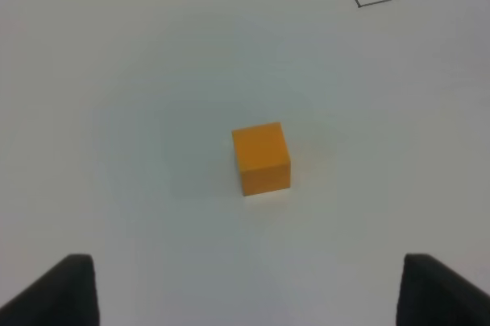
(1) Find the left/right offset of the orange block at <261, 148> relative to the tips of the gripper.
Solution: 1.5 cm to the right, more or less.
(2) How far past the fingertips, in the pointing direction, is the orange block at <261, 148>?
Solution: Around 22.9 cm forward.
